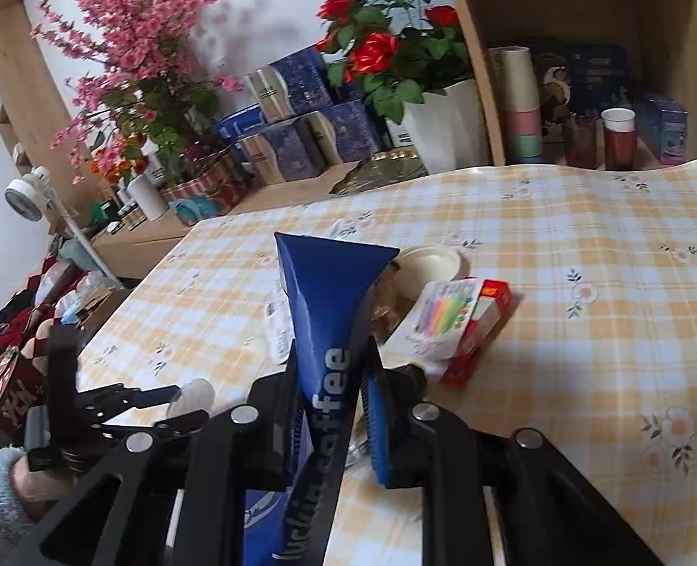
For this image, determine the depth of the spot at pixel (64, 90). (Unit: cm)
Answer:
127.8cm
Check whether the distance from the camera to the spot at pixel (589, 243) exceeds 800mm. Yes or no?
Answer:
no
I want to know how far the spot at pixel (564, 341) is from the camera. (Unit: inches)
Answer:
10.9in
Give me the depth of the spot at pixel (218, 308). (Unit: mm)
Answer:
513mm
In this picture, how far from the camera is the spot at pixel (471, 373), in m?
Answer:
0.293m
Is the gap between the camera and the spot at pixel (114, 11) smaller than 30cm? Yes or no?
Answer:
no
